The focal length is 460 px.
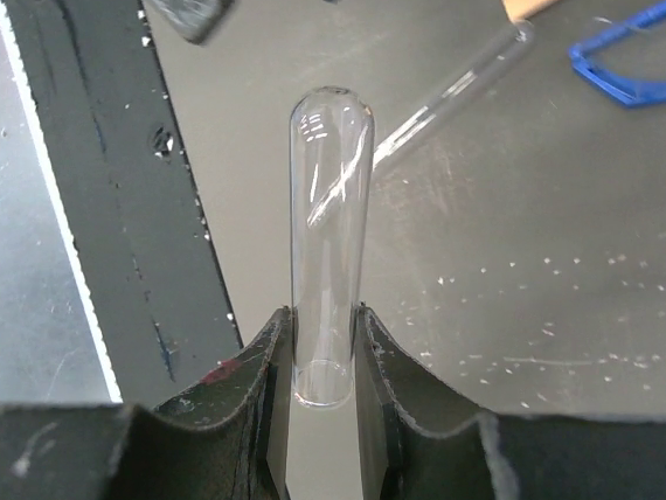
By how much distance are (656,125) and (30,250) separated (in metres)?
0.412

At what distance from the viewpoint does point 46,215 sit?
34.5 centimetres

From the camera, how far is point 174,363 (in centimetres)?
31.3

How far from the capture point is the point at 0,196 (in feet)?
1.194

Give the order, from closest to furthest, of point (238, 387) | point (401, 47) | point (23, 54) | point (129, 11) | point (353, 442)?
1. point (238, 387)
2. point (401, 47)
3. point (353, 442)
4. point (129, 11)
5. point (23, 54)

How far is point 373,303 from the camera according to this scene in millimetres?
255

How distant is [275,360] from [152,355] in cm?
25.2

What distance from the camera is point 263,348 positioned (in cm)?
10.6

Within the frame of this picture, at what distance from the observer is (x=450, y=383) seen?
0.242m

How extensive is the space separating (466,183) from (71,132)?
27.6 centimetres

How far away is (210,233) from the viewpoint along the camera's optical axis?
0.293 metres

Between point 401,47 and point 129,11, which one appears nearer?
point 401,47

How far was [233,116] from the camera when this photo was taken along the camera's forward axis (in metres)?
0.277

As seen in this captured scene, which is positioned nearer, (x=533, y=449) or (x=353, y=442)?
(x=533, y=449)

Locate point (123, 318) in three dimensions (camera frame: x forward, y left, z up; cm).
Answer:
(32.6, 15.0, -4.9)

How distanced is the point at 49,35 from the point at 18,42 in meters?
0.034

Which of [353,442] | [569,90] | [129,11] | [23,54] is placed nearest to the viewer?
[569,90]

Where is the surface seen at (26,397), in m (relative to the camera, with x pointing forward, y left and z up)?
(0.379, 0.257, -0.124)

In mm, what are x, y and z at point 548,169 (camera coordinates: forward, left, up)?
(212, -101, 37)

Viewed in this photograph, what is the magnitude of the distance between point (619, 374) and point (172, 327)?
0.864ft

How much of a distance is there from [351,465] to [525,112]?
8.55 inches

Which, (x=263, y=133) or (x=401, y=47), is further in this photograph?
(x=263, y=133)

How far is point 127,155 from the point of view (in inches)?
12.19
